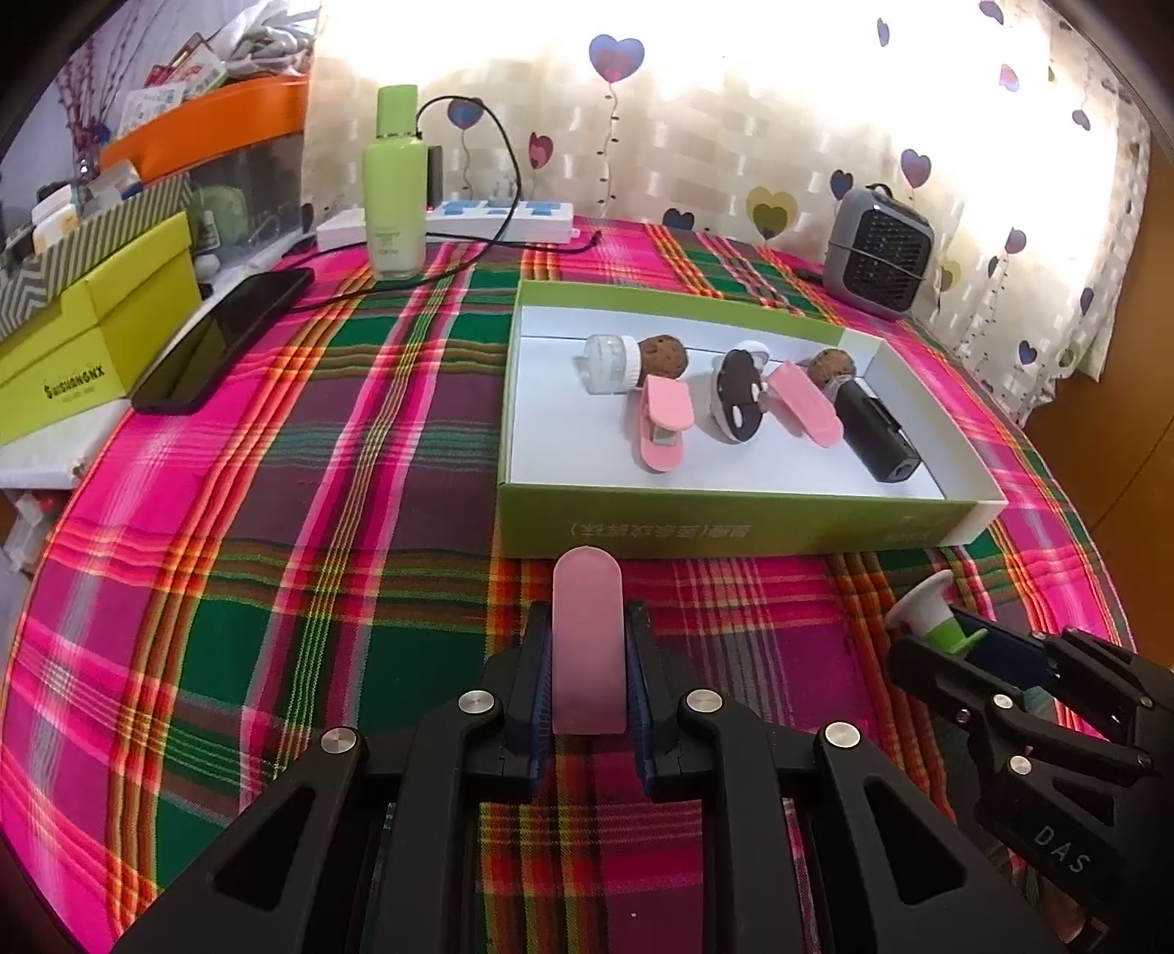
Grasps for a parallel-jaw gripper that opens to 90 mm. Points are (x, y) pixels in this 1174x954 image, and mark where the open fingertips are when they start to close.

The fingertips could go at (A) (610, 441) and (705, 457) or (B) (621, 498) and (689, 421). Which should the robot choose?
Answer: A

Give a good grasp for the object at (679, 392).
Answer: [[591, 423], [724, 465]]

